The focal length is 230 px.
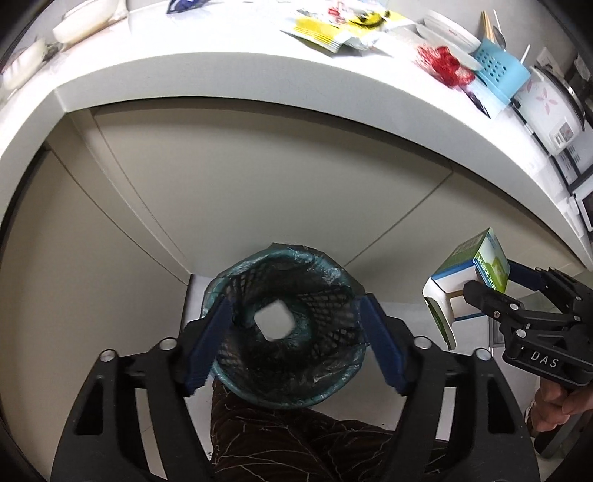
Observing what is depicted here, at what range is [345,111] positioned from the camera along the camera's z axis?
0.437 feet

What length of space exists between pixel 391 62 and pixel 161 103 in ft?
0.647

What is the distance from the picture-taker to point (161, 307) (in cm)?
52.2

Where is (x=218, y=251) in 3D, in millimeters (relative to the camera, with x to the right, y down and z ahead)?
(-167, 16, 484)

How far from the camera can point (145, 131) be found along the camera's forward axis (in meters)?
0.176

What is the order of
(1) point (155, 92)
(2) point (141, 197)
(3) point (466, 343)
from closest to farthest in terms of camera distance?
(1) point (155, 92), (2) point (141, 197), (3) point (466, 343)

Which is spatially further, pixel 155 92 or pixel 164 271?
pixel 164 271

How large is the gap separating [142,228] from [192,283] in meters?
0.437

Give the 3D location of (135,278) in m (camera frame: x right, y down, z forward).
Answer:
(-0.320, 0.068, 0.375)

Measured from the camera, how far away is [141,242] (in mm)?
388

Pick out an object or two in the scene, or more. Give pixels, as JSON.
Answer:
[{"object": "mesh wastebasket", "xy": [285, 386]}]

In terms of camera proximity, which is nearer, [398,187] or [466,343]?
[398,187]

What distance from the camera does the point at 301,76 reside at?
0.369 ft

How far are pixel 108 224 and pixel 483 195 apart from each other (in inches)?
20.55

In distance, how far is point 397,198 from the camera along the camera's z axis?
0.245 meters

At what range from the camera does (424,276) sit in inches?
19.25

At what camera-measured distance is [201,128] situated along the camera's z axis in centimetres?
17.8

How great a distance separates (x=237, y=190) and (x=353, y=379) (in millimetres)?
842
